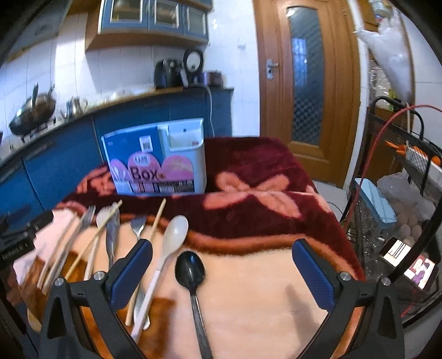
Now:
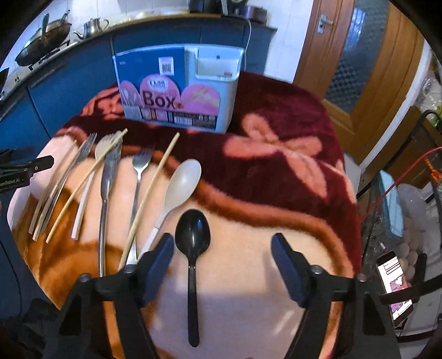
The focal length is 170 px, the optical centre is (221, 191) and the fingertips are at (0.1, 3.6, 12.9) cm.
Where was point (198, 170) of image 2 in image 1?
[186, 223]
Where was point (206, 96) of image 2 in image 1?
[181, 164]
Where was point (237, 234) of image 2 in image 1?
[227, 264]
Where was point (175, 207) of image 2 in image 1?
[172, 252]
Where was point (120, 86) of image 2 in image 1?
[110, 164]
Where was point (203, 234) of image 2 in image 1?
[198, 266]
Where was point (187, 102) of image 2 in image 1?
[167, 172]
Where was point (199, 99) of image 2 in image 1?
[176, 168]
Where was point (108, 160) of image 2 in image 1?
[109, 227]
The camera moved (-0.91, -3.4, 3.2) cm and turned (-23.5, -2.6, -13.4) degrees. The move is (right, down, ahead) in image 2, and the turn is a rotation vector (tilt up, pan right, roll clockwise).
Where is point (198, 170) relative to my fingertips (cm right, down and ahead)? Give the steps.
Match in image 1: (186, 223)
Lens distortion: small
Corrected for the turn = (186, 223) rotated by (23.5, 2.6, 13.4) degrees = (195, 145)
Parallax in y = 145 - 170 = -25 px
Pixels from centre = 145 - 191 = -46 px
Depth = (focal length * move down - pixels from centre * move ahead) / parallax = (170 * (-3.4) - (-46) * 3.2) / (-25) = (-578 - (-147.2)) / (-25) = -430.8 / (-25) = 17.2 cm
Right of the camera = (x - centre x) * depth / focal length = (198 - 221) * 17.2 / 170 = -2.3 cm
Down from the camera = (y - centre y) * depth / focal length = (170 - 191) * 17.2 / 170 = -2.1 cm
Offset = (right, down, depth) - fingertips = (-2.3, -2.1, 17.2) - (0.1, 3.6, 12.9) = (-2.4, -5.7, 4.3) cm
Between the fingers? no
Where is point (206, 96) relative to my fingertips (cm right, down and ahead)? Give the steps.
Match in image 1: (181, 164)
Lens distortion: too large to triangulate
Depth ≈ 18.6 cm
Right of the camera ≈ -1.8 cm
Down from the camera ≈ -11.8 cm
Offset = (right, down, depth) - fingertips = (-1.8, -11.8, 18.6) - (0.1, 3.6, 12.9) = (-1.9, -15.4, 5.7) cm
Between the fingers? no
